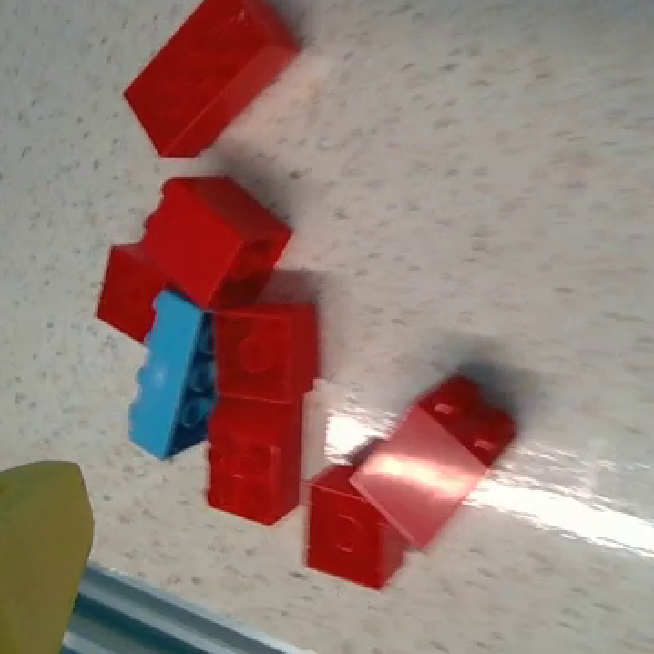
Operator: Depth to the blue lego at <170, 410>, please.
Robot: I'd say 26.2 cm.
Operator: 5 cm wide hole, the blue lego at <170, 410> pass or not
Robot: Yes
